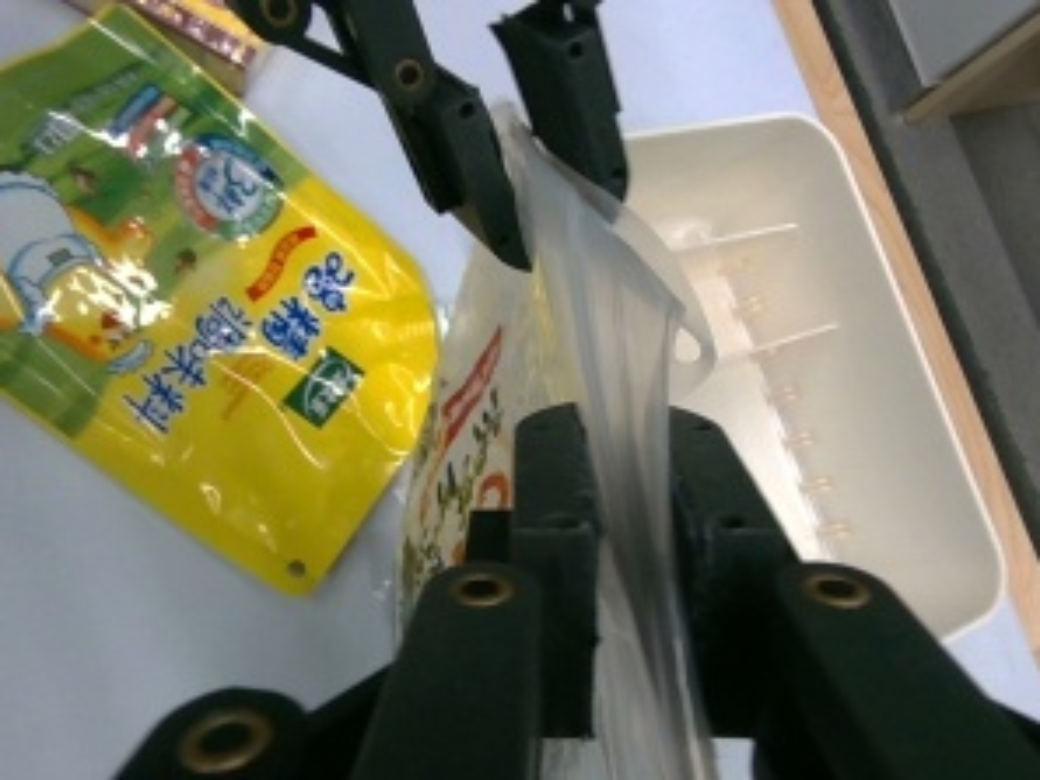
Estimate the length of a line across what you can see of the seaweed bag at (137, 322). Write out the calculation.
Physical size ≈ 14.4 cm
Opposite edges: (54, 431), (278, 140)
Apparent size = √((278 - 54)² + (431 - 140)²) = 367 px
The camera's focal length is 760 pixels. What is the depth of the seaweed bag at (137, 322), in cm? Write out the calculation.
Distance from the camera = focal length · physical size / apparent size = 760 · 14.4 / 367 = 29.8 cm
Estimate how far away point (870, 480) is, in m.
0.371
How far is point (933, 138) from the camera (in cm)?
147.8
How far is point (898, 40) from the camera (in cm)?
140.3
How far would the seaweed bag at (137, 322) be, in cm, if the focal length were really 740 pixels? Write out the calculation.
Distance from the camera = focal length · physical size / apparent size = 740 · 14.4 / 367 = 29.0 cm
